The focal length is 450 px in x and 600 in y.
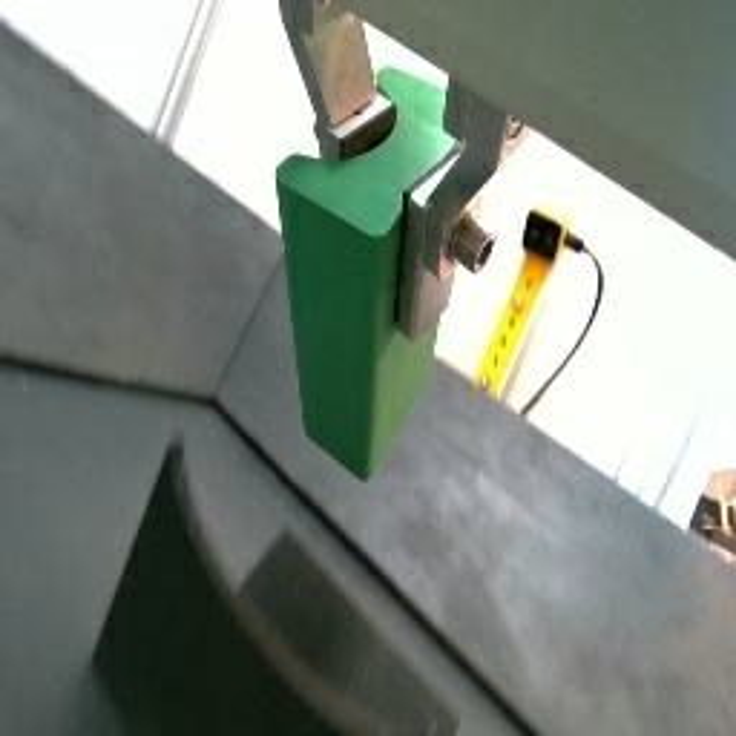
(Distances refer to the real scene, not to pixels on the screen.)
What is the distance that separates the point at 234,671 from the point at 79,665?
0.07m

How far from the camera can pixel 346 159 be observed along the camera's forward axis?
0.13 meters

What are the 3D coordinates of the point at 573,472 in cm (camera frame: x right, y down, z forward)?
(20.0, 7.1, 41.9)

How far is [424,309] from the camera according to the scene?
130 mm

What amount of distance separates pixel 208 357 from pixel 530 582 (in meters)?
0.35

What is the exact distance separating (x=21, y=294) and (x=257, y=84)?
0.66 m

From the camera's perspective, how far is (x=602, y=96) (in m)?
0.06

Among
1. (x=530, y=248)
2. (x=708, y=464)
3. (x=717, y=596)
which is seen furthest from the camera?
(x=530, y=248)

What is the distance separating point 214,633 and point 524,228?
474 millimetres

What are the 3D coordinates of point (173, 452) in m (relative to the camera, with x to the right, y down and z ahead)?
(-0.071, 0.023, 0.171)

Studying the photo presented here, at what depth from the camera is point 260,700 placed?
13.9cm

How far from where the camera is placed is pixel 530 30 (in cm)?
6.3

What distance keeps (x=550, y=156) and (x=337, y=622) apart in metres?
0.52

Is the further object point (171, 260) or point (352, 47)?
point (171, 260)

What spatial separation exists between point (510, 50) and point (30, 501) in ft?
0.86

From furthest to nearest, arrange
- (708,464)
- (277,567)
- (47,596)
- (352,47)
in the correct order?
(708,464)
(277,567)
(47,596)
(352,47)

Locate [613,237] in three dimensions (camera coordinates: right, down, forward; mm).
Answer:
(301, -119, 529)

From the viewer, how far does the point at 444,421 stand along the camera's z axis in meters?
0.45

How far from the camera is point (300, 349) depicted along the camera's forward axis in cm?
15.6

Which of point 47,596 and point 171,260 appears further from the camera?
point 171,260

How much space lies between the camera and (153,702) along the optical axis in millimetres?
160

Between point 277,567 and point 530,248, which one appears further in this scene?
point 530,248

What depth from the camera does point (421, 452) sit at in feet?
1.41
